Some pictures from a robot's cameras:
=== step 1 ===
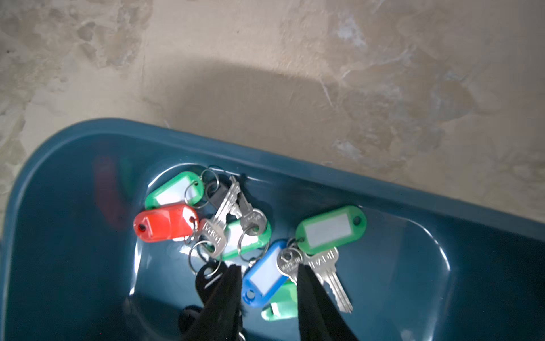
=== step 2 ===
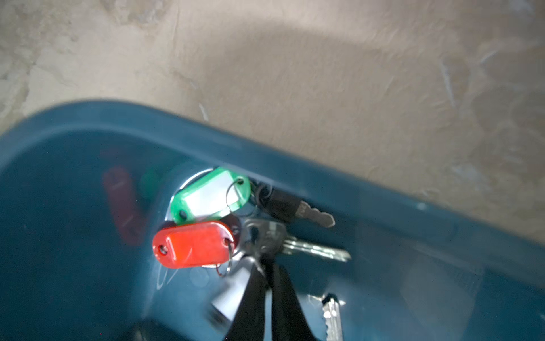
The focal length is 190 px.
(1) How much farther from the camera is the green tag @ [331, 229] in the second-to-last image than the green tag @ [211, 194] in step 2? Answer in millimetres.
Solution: 27 millimeters.
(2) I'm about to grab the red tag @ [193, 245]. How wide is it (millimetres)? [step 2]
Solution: About 22 millimeters.
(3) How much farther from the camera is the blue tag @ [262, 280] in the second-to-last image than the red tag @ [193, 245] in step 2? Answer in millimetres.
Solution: 33 millimeters.
